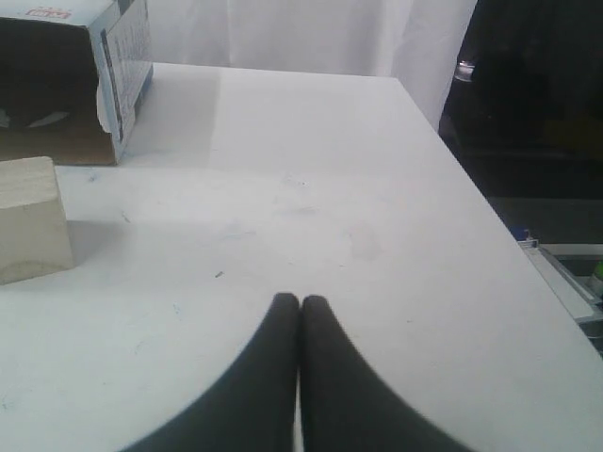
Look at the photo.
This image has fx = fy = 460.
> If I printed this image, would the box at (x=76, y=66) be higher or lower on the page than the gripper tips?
higher
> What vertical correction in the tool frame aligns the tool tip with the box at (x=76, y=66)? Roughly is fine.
5 centimetres up
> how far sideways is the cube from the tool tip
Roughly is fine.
18 centimetres left
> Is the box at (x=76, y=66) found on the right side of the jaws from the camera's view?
no
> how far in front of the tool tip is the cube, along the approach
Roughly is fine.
around 19 centimetres
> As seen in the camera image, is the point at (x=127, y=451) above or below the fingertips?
below
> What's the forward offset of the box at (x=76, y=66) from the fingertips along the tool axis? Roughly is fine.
around 31 centimetres
